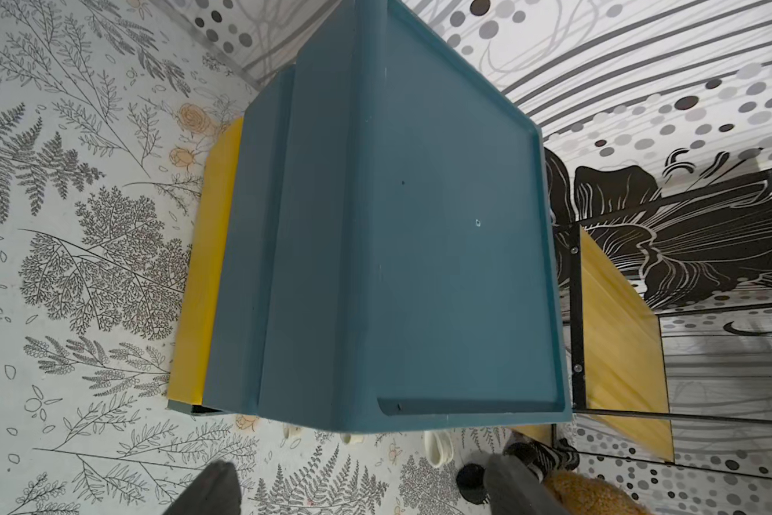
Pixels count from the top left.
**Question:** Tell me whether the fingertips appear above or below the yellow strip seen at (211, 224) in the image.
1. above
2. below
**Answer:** 2. below

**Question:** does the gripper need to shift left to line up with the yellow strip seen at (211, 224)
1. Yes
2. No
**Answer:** 1. Yes

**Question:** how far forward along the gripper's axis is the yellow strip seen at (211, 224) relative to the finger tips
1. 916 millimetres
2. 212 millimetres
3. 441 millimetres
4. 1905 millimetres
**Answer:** 2. 212 millimetres

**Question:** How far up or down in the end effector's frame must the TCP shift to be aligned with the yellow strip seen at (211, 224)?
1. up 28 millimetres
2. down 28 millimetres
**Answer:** 2. down 28 millimetres

